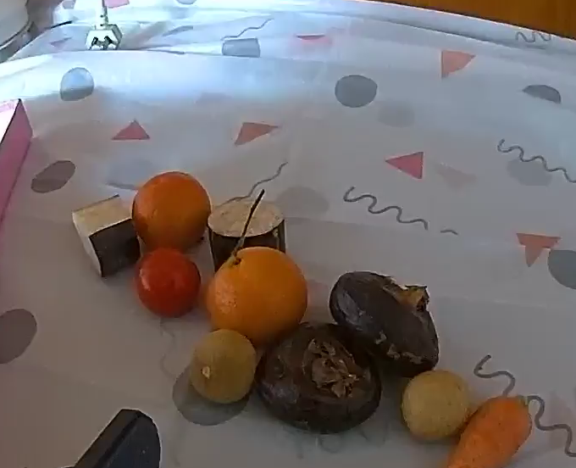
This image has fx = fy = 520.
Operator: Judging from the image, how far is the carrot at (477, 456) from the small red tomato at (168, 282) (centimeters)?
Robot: Approx. 13.8 cm.
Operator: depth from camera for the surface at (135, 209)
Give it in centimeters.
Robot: Approx. 24.1 cm.
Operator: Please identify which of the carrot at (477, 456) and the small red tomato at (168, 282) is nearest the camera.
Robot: The carrot.
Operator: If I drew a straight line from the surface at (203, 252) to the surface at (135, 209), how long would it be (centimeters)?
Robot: Approx. 3.9 cm.
